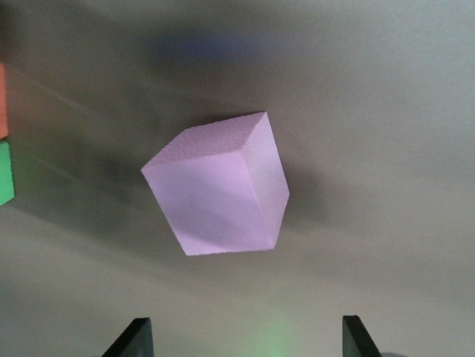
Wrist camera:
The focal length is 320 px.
1. need to line the fingers up with the mauve-pink block at <219, 188>, which way, left or right?
Left
2. Straight-line distance, gripper fingertips to the green block at <5, 172>? (Unit: cm)
About 24.9 centimeters
3. In camera terms, does the TCP go up or down to point at the mauve-pink block at <219, 188>?
Up
